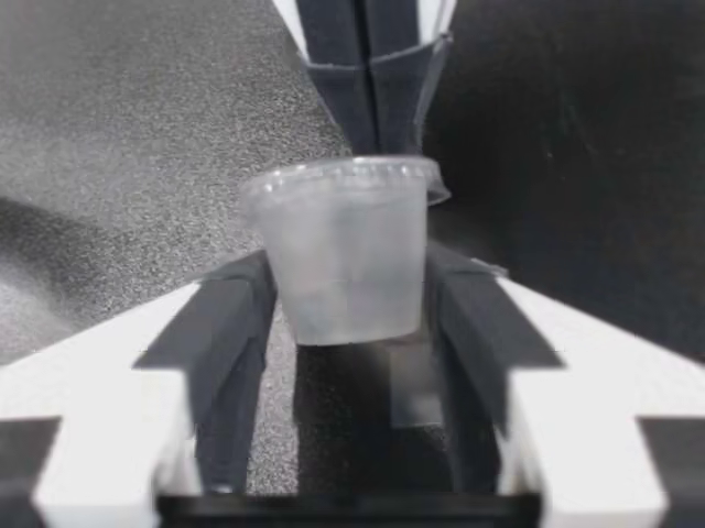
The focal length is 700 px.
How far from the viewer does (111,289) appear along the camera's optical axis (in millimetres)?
174

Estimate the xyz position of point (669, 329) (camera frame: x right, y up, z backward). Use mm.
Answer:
(58, -10, -126)

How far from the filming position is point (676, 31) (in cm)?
14.5

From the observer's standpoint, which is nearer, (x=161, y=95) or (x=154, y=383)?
(x=154, y=383)

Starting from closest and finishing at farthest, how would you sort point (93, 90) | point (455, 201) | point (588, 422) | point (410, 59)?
point (588, 422) → point (410, 59) → point (455, 201) → point (93, 90)

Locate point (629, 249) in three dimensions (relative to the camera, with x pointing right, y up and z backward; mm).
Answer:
(53, 5, -133)

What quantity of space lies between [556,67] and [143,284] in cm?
10.8

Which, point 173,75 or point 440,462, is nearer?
point 440,462

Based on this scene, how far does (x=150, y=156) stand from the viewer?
0.183 metres

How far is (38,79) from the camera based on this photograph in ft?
0.688

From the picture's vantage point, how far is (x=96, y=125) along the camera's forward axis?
0.637ft

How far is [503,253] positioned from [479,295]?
0.052 metres

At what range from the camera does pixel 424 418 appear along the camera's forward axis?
137 millimetres

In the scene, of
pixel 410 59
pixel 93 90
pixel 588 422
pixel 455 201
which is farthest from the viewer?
pixel 93 90

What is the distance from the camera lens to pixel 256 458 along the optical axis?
0.147 m

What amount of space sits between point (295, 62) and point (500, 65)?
0.052 metres

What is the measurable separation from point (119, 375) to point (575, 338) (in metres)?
0.049

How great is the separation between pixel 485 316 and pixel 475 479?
0.087 feet

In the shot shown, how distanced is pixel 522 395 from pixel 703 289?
0.078 meters

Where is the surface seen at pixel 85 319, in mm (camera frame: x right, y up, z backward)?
(-65, -11, -174)

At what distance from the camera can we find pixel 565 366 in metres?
0.071

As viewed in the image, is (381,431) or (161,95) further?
(161,95)

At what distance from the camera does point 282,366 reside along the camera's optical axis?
151 mm
